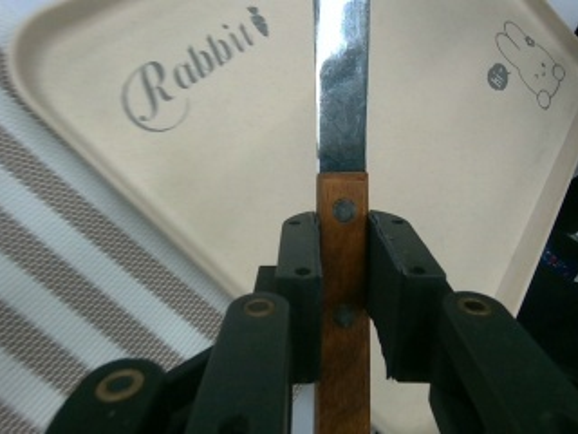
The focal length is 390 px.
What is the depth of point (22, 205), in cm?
14.9
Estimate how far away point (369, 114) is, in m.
0.238
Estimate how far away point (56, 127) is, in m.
0.154
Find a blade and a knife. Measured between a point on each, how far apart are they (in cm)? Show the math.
Blade: at (333, 116), depth ≈ 9.4 cm
Knife: at (344, 402), depth ≈ 9.3 cm
Gap in the image plane ≈ 6.8 cm
Depth gap = 9.4 − 9.3 = 0.1 cm
Straight-line distance = √(gap in the image plane² + depth gap²) = √(6.8² + 0.1²) = 6.8 cm
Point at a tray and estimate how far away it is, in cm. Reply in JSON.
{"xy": [168, 84], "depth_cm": 18.9}
